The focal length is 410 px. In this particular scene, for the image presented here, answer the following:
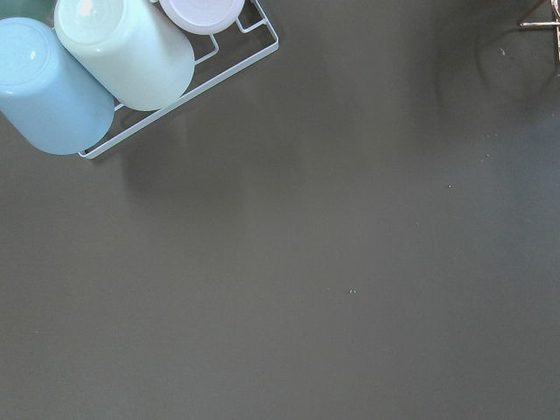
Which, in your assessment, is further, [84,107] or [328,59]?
[328,59]

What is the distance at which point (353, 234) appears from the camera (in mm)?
403

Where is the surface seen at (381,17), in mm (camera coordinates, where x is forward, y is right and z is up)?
(410, 101, 197)

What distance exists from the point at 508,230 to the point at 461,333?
11.1 centimetres

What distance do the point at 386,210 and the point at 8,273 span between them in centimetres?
38.5

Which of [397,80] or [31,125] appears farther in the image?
[397,80]

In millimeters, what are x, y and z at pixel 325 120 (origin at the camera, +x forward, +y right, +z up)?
(407, 45, 92)

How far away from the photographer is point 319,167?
15.97 inches

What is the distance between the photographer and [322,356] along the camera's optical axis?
15.69 inches

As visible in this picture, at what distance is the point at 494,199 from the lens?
1.312 feet

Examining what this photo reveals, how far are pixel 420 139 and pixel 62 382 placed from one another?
43.1 centimetres

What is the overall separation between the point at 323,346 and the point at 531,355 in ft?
0.659

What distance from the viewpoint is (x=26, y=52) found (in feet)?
0.837

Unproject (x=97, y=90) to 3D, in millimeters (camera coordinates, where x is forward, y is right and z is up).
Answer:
(301, -135, 90)

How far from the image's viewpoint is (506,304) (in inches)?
15.52

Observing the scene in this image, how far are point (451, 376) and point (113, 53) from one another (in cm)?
39.9

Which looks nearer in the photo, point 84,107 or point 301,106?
point 84,107

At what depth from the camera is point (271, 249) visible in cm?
40.4

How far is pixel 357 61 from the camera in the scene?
0.408m

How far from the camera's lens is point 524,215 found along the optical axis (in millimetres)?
398

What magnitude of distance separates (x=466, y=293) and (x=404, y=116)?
0.184 meters
